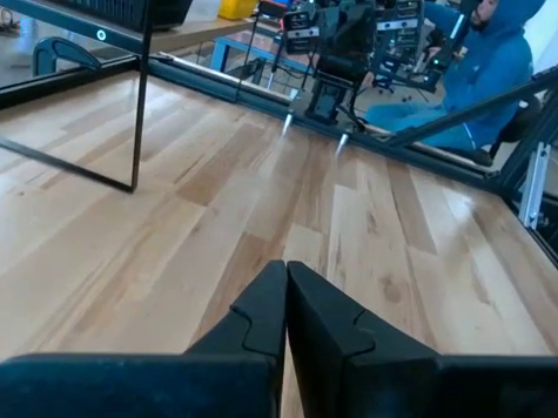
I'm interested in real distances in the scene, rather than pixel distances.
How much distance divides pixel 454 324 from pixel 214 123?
17.03 inches

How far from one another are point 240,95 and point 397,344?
712 millimetres

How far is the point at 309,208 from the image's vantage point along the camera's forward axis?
0.460 m

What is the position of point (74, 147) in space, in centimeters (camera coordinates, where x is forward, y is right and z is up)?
(41.1, -22.8, 6.9)

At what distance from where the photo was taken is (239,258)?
0.340 metres

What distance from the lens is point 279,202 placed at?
451 mm

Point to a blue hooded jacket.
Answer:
[490,58]

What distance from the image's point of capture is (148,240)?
1.060 feet

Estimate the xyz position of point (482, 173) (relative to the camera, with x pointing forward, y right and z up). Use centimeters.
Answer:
(74.9, 38.8, 6.9)

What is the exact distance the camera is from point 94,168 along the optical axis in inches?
15.34

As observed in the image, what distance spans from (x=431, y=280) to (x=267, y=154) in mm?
282

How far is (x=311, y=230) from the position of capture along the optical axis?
420 mm

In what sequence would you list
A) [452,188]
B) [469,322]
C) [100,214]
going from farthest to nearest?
1. [452,188]
2. [469,322]
3. [100,214]

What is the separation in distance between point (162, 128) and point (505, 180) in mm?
614

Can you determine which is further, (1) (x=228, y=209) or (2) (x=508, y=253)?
(2) (x=508, y=253)

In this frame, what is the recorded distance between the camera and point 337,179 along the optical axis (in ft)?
1.852

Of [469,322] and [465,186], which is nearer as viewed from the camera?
[469,322]

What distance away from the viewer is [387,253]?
43.0 centimetres
